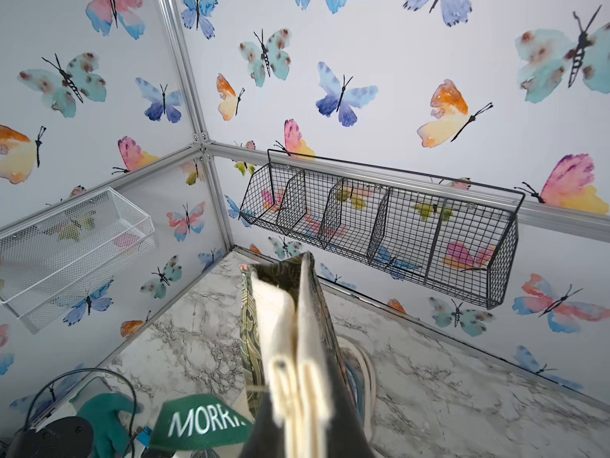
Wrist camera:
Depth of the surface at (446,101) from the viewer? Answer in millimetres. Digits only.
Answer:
468
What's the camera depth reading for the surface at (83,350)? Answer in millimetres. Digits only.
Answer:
685
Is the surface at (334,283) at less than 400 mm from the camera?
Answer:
no
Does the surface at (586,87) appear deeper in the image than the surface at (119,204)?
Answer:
no
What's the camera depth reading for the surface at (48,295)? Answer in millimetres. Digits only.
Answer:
446
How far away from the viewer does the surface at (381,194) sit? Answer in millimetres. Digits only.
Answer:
616
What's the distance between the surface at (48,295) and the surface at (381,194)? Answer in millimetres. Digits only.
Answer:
691
